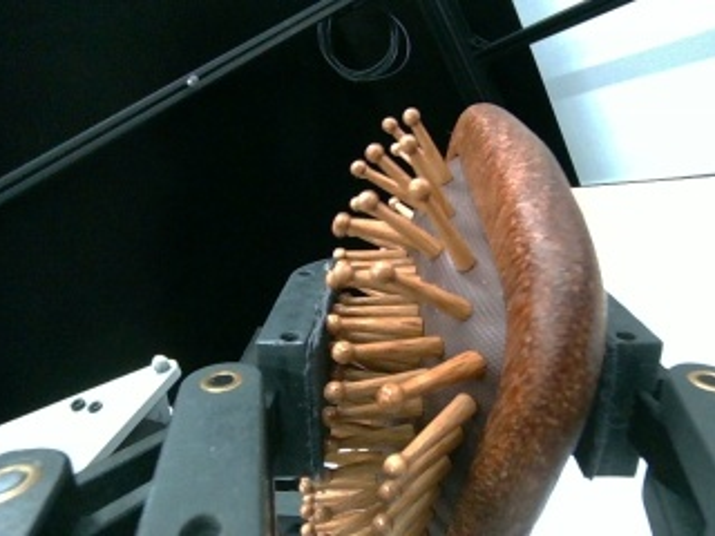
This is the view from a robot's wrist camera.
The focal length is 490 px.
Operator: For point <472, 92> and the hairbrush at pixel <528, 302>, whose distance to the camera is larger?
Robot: Point <472, 92>, by depth.
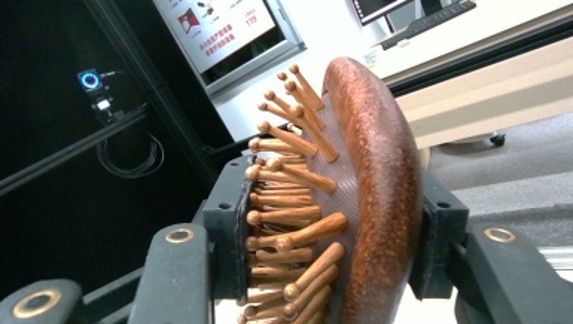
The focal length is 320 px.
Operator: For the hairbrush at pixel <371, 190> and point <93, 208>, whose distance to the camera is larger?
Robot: Point <93, 208>, by depth.
